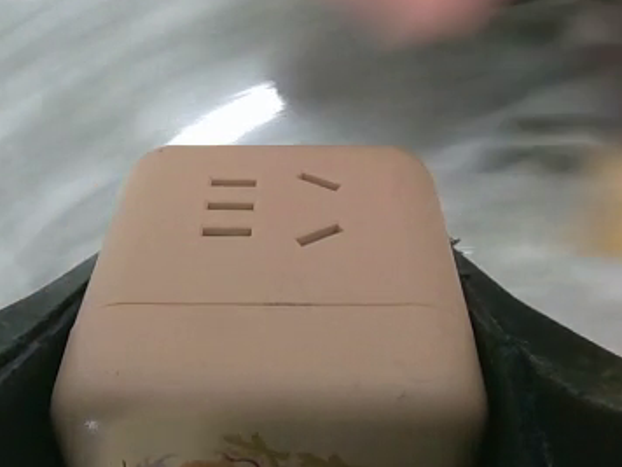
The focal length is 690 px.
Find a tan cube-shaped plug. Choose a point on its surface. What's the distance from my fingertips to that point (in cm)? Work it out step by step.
Where the fingertips would meet: at (282, 255), depth ~ 14.9 cm
Tan cube-shaped plug: at (271, 404), depth ~ 8.2 cm
Forward = object depth - fingertip depth = 8.2 - 14.9 = -6.7 cm
Right of the fingertips ~ 0.1 cm
Down from the fingertips ~ 1.0 cm
Total distance = sqrt(forward**2 + right**2 + down**2) = sqrt((-6.7)**2 + 0.1**2 + 1.0**2) = 6.8 cm
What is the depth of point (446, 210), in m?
0.188
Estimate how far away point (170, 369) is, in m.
0.084
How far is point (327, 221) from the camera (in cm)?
10.7
